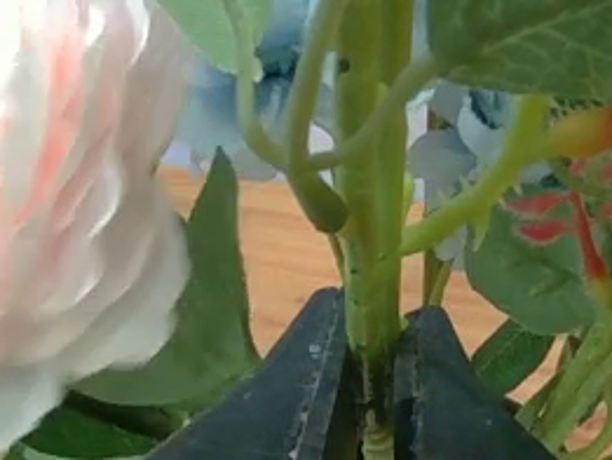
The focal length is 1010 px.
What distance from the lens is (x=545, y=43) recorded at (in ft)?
0.31

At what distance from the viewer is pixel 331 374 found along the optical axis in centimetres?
11.0

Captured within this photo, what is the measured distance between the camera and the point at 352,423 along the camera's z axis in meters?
0.10

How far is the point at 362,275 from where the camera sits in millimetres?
118

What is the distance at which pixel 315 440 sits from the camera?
92 millimetres

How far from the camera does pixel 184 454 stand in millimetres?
88

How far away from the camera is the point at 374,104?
100 mm
